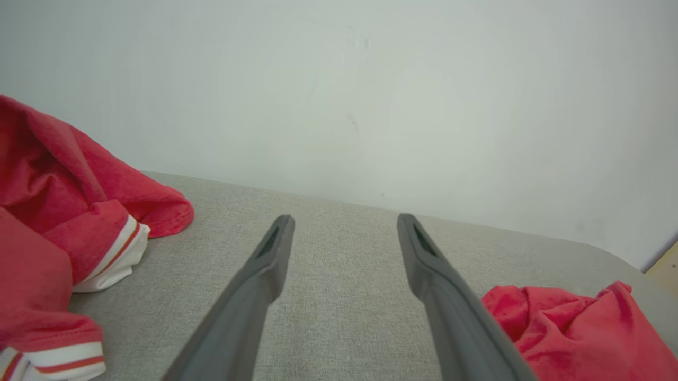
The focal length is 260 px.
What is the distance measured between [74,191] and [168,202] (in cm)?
7.5

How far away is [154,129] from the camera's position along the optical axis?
1.830 ft

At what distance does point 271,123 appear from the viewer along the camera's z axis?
580mm

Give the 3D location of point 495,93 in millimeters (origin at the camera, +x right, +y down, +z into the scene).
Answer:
(370, -263, 605)

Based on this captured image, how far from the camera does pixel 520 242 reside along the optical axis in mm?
440

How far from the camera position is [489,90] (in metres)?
0.60

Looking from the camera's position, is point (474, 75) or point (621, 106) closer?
point (474, 75)

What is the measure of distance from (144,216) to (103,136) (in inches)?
19.51

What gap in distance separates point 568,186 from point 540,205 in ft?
0.31

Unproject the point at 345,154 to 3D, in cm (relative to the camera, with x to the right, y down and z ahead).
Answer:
(1.3, -12.0, 63.7)

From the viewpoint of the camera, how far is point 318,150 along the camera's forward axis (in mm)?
623

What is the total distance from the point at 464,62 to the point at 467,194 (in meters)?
0.35

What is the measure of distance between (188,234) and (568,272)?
523 mm

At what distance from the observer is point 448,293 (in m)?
0.07

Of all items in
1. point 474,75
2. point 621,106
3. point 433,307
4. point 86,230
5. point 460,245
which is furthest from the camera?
point 621,106

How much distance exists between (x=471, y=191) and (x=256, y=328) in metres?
0.78

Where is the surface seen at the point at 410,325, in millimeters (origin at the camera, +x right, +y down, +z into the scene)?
(60, 104, 219)

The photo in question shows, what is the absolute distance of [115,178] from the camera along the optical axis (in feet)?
0.69

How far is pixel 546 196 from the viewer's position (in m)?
0.77

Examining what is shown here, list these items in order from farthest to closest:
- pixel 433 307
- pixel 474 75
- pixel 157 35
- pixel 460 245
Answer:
pixel 474 75 → pixel 157 35 → pixel 460 245 → pixel 433 307

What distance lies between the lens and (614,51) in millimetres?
586

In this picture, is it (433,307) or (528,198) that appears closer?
(433,307)

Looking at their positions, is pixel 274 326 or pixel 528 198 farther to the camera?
pixel 528 198
